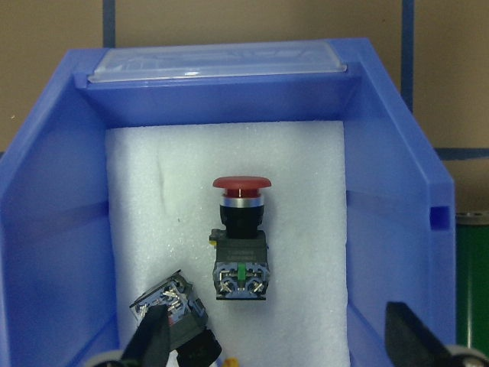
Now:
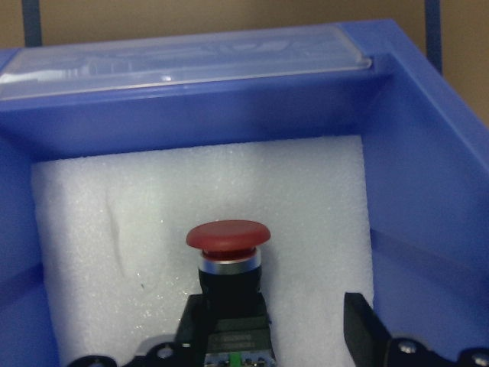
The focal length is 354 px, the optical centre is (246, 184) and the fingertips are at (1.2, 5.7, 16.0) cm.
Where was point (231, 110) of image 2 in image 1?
[249, 97]
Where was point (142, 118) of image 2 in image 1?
[188, 99]
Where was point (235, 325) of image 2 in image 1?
[243, 243]
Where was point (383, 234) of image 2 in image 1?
[355, 193]
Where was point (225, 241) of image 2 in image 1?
[239, 184]
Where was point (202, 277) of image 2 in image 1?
[222, 210]
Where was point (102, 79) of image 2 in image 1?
[164, 71]
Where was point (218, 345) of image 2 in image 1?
[230, 257]
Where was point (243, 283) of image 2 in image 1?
[250, 215]
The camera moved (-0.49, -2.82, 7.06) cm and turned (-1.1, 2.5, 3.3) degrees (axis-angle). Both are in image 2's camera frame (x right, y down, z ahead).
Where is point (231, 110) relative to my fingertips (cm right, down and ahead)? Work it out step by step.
Same point in image 1: (249, 97)
Lens distortion: small
Without the rotation = (249, 97) rotated by (1.1, -2.5, -3.3) degrees = (228, 90)
Shift in y = 90 - 110 = -20 px
Pixels from centre = 90 - 184 = -94 px
Depth = (focal length * move down - pixels from centre * move ahead) / shift = (354 * (-2.82) - (-94) * 7.06) / (-20) = (-998.28 - (-663.64)) / (-20) = -334.64 / (-20) = 16.7 cm
Right of the camera = (x - centre x) * depth / focal length = (231 - 246) * 16.7 / 354 = -0.7 cm
Down from the camera = (y - centre y) * depth / focal length = (110 - 184) * 16.7 / 354 = -3.5 cm
From the fingertips = (right, down, depth) - fingertips = (-0.7, -3.5, 16.7) - (1.2, 5.7, 16.0) = (-1.9, -9.2, 0.7) cm
If I closed now, would that point be between the fingertips? no
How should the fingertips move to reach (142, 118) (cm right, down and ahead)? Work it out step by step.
Same point in image 1: (188, 99)
Lens distortion: small
Without the rotation = (188, 99) rotated by (1.1, -2.5, -3.3) degrees = (167, 95)
Shift in x = 167 - 142 = 25 px
Pixels from centre = 167 - 246 = -79 px
Depth = (focal length * move right - pixels from centre * move ahead) / shift = (354 * (-0.49) - (-79) * 7.06) / 25 = (-173.46 - (-557.74)) / 25 = 384.28 / 25 = 15.4 cm
Right of the camera = (x - centre x) * depth / focal length = (142 - 246) * 15.4 / 354 = -4.5 cm
Down from the camera = (y - centre y) * depth / focal length = (118 - 184) * 15.4 / 354 = -2.9 cm
From the fingertips = (right, down, depth) - fingertips = (-4.5, -2.9, 15.4) - (1.2, 5.7, 16.0) = (-5.7, -8.6, -0.6) cm
If I closed now, would that point be between the fingertips? no
